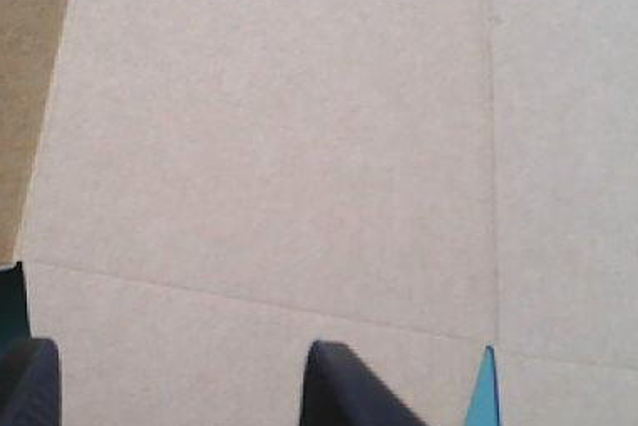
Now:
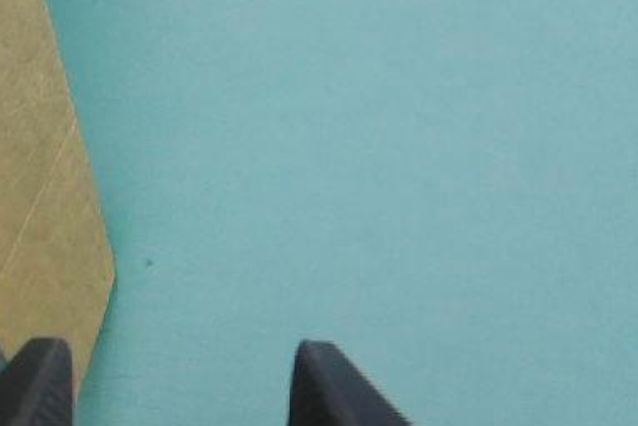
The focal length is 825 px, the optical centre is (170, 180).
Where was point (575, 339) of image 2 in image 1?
out of view
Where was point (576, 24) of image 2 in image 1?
out of view
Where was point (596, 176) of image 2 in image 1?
out of view
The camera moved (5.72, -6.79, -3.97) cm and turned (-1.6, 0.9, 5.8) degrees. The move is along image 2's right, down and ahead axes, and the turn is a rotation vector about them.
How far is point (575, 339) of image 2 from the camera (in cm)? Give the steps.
Match in image 1: out of view, so can't triangulate
Estimated depth: about 37.1 cm
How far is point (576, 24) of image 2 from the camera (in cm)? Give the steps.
Match in image 1: out of view, so can't triangulate
Estimated depth: about 43.1 cm
